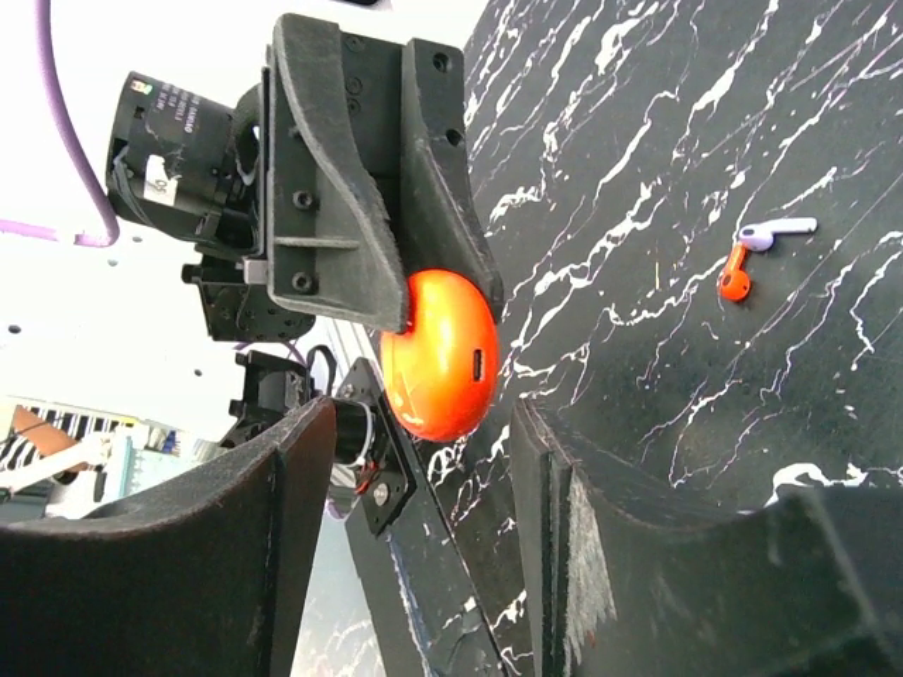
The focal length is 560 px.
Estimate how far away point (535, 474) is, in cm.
10.9
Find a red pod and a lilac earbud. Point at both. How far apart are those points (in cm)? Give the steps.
Red pod: at (440, 366), depth ≈ 14.3 cm
Lilac earbud: at (756, 239), depth ≈ 27.2 cm
Difference across the image ≈ 16.4 cm
Depth difference = 27.2 - 14.3 = 12.9 cm
Distance = sqrt(difference across the image^2 + depth difference^2) = sqrt(16.4^2 + 12.9^2) = 20.9 cm
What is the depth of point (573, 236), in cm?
39.7
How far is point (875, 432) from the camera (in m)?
0.221
